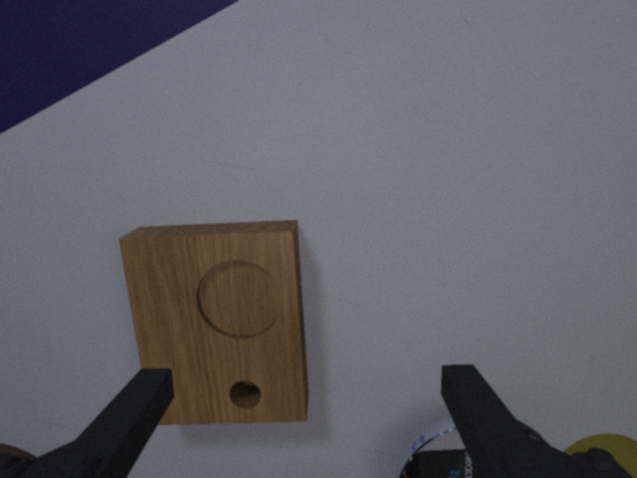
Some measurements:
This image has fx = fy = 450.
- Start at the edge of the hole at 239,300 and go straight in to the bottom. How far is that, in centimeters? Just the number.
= 0.4
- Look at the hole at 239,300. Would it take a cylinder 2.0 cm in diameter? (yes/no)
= Yes.
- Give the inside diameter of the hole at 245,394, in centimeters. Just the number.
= 1.6
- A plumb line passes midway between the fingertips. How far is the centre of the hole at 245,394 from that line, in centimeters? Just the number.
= 6.5
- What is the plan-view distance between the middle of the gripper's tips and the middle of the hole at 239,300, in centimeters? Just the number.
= 3.6
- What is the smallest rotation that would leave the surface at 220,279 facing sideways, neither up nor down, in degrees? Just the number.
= 90
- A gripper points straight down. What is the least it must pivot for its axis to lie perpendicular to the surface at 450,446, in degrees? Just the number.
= 0
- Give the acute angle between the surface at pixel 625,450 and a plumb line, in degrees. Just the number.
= 1
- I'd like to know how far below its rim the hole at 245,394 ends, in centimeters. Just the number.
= 2.0
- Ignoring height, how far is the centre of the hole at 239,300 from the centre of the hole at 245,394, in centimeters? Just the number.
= 4.9
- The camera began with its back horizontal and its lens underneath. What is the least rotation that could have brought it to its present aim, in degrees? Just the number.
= 15
